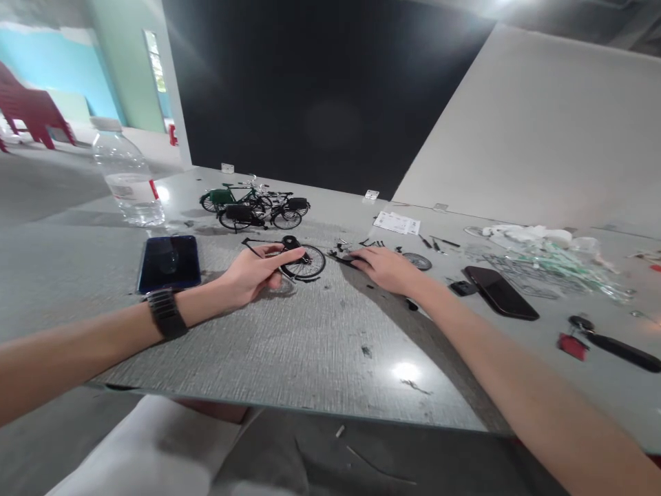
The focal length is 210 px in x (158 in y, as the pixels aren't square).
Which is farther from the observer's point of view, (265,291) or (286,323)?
(265,291)

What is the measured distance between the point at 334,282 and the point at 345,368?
0.159 metres

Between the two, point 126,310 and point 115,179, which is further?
point 115,179

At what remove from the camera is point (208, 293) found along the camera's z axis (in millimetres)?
232

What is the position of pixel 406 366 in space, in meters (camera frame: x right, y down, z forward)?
(0.090, 0.190, 0.272)

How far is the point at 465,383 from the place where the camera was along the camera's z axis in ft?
0.900

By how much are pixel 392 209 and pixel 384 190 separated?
0.394ft

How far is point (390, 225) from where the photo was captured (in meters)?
0.642

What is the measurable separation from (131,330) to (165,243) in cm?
35.0

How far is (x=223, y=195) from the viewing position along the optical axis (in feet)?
1.464

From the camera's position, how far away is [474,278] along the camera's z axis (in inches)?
18.78

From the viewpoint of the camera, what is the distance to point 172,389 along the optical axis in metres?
0.194

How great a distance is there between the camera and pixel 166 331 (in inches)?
8.40

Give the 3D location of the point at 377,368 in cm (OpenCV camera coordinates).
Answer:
(5.3, 18.7, 26.0)

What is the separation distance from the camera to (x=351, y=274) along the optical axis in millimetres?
405

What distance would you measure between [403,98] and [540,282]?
2.423 feet

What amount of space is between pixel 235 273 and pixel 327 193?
0.642 metres

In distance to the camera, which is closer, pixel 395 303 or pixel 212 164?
pixel 395 303

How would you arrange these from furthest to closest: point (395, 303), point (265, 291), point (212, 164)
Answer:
point (212, 164)
point (395, 303)
point (265, 291)

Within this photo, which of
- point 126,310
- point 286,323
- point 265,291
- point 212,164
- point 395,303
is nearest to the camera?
point 126,310

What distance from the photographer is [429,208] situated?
88.1cm

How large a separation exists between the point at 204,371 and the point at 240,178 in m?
0.809

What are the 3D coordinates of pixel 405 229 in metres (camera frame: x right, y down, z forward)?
(0.215, -0.071, 0.640)
